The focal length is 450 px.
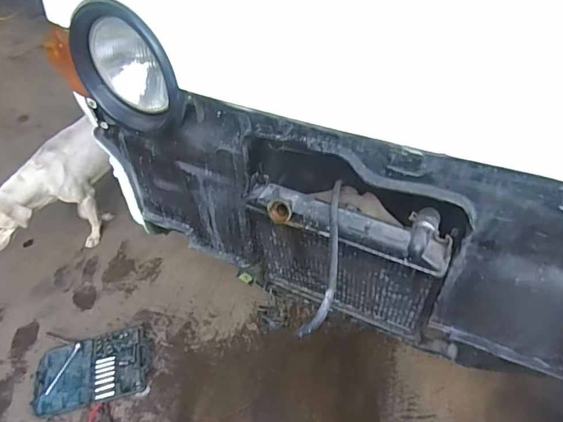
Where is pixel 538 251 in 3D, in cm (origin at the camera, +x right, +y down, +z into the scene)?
(36.8, 5.9, 66.8)

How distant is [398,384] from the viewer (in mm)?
1402

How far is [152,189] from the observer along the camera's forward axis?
101.3cm

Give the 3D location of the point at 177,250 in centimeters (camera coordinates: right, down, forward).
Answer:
(-40.5, 15.3, 173.4)

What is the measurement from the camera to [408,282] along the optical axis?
78.4cm

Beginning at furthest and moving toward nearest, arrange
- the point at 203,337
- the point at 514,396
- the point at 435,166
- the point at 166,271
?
the point at 166,271, the point at 203,337, the point at 514,396, the point at 435,166

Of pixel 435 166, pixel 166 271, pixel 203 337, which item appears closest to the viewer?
pixel 435 166

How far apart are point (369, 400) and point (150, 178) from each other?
93.2 cm

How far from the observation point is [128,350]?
58.82 inches

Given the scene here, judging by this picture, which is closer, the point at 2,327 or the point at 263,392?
the point at 263,392

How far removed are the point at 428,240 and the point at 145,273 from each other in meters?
1.278

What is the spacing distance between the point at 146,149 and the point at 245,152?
27.8cm

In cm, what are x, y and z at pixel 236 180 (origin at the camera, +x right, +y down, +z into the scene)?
(-8.1, -5.5, 81.1)

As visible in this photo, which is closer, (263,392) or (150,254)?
(263,392)

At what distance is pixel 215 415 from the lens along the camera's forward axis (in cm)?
135.0

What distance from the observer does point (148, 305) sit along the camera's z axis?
162.2 centimetres

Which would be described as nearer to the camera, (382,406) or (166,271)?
(382,406)

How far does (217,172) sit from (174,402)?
2.953ft

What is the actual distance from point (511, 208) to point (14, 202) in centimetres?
144.2

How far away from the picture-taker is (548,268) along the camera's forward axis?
679 mm

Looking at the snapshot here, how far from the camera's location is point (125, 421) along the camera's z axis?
1.354 m

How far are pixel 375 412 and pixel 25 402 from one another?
3.587 ft

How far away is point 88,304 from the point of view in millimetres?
1636
